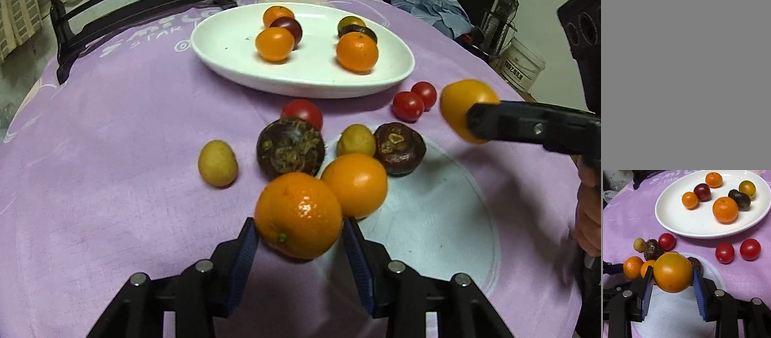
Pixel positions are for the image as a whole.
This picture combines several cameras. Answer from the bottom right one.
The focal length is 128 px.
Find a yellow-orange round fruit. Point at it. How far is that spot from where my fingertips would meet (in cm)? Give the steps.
Where the fingertips would meet: at (675, 272), depth ≈ 12.9 cm
Yellow-orange round fruit: at (673, 272), depth ≈ 10.6 cm
Forward = object depth - fingertip depth = 10.6 - 12.9 = -2.3 cm
Right of the fingertips ≈ -0.2 cm
Down from the fingertips ≈ -0.7 cm
Straight-line distance = √(forward² + right² + down²) = √((-2.3)² + (-0.2)² + (-0.7)²) = 2.4 cm
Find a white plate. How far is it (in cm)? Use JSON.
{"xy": [762, 217], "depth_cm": 15.7}
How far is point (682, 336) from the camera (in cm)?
12.8
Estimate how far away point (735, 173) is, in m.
0.281
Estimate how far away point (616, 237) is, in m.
0.335
